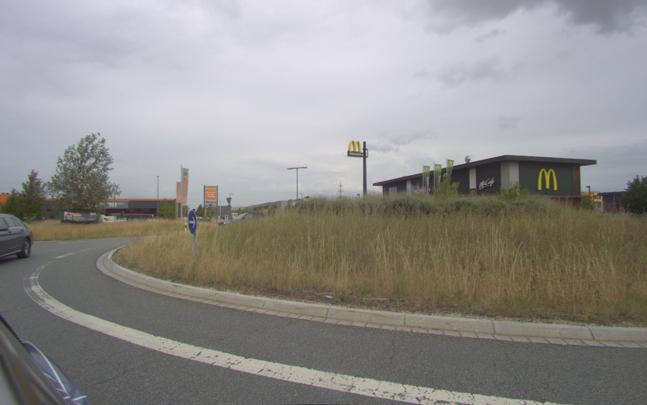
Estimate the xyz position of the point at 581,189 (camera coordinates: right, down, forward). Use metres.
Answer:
(38.90, -1.67, 49.70)

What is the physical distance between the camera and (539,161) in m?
46.7

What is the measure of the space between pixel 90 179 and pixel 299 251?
1506 inches

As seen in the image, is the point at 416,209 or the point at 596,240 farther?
the point at 416,209

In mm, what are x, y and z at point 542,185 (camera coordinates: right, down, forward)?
(31876, -2214, 47805)

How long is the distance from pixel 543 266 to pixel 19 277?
1089 cm

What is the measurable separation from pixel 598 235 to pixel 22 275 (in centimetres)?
1397

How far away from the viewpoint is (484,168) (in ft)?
166

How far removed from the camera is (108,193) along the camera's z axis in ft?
133

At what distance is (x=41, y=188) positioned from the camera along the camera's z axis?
129 feet

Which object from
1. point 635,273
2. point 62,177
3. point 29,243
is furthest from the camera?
point 62,177

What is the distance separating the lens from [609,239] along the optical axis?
26.9ft

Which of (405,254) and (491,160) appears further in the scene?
(491,160)

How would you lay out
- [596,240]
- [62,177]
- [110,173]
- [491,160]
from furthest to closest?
[491,160] > [110,173] > [62,177] > [596,240]

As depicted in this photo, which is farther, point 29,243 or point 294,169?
point 294,169

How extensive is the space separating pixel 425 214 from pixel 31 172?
4624 centimetres

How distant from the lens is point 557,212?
1135cm

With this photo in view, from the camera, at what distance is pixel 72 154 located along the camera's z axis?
124 feet

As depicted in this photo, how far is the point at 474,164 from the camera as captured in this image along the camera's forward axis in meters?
50.4

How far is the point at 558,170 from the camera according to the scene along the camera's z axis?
160 ft

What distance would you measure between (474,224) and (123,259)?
9.76 m

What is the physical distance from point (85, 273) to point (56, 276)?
0.58 metres

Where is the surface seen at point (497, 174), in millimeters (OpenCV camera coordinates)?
(25861, -3787, 48536)
